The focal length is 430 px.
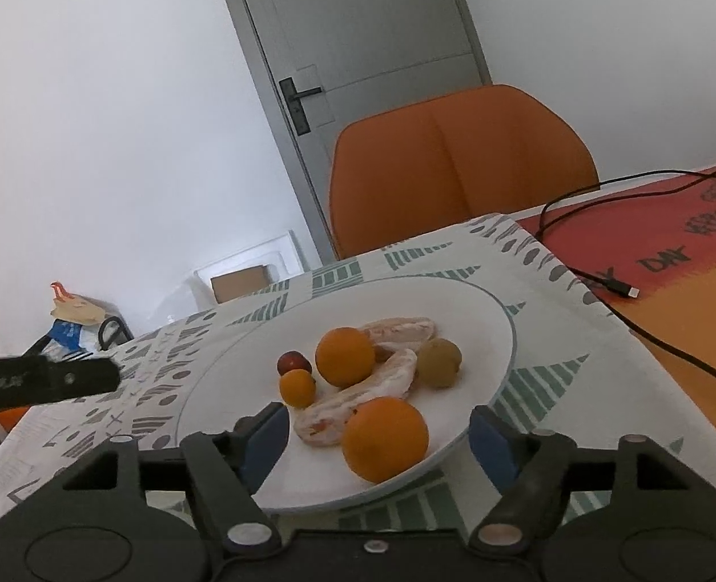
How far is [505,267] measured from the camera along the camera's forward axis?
0.355m

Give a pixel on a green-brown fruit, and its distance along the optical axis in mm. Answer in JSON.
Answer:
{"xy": [438, 362], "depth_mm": 236}

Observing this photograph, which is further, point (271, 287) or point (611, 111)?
point (611, 111)

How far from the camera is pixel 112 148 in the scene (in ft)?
5.093

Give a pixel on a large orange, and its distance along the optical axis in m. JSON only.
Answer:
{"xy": [385, 438], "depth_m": 0.180}

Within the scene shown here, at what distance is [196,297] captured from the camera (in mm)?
1660

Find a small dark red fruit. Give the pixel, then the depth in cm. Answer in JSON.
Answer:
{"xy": [294, 362], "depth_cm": 28.8}

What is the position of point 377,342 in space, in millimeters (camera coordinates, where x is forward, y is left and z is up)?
(280, -13, -34)

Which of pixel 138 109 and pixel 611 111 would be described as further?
pixel 138 109

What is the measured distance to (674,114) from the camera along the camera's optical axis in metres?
0.637

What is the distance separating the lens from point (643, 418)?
162 millimetres

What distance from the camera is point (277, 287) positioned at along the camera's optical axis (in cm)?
52.1

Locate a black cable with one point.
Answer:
(667,344)

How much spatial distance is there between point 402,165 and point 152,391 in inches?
21.68

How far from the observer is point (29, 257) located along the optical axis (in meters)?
1.688

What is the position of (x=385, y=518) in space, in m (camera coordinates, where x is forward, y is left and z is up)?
(0.179, -0.012, -0.106)

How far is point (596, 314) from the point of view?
232 millimetres

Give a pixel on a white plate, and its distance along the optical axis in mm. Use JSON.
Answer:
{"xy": [484, 321], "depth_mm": 242}

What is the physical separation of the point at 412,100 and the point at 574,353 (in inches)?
60.99

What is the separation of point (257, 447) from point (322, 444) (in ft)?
0.423

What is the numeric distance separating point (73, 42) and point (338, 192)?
1.695 metres

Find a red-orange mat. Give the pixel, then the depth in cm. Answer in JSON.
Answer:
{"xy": [707, 287], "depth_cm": 23.8}

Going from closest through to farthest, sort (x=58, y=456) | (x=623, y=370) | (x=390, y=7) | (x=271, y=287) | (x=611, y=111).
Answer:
1. (x=623, y=370)
2. (x=58, y=456)
3. (x=271, y=287)
4. (x=611, y=111)
5. (x=390, y=7)
